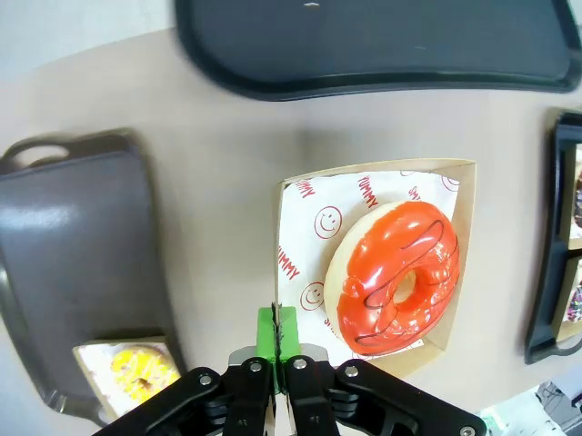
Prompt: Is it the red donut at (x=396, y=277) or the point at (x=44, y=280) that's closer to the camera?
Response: red donut at (x=396, y=277)

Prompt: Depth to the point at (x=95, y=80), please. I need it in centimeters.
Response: 28.9

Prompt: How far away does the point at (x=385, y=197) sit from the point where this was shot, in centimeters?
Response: 16.0

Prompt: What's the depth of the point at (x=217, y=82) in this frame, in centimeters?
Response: 30.2

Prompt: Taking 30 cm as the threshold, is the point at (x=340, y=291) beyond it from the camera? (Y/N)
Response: N

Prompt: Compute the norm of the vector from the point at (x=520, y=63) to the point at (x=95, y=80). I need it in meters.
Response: 0.503

